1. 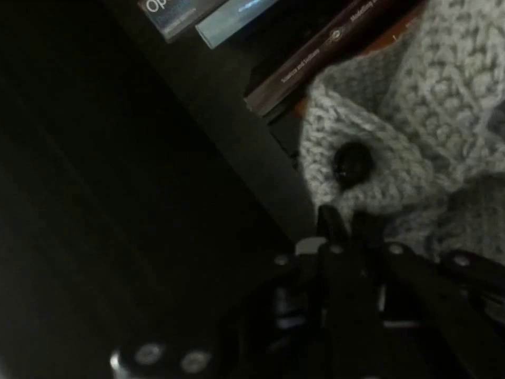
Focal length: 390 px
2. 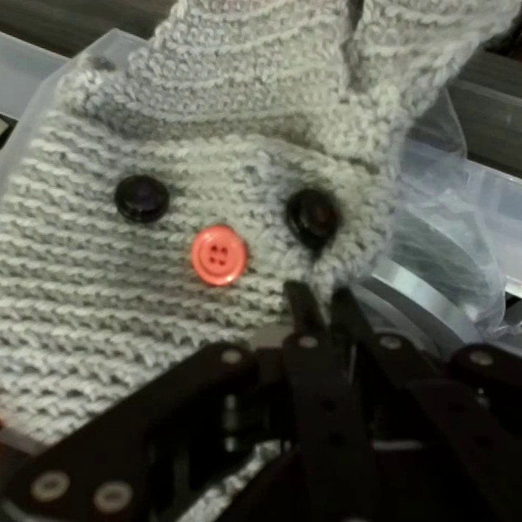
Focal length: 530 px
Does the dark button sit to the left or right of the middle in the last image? left
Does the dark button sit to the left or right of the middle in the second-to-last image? right
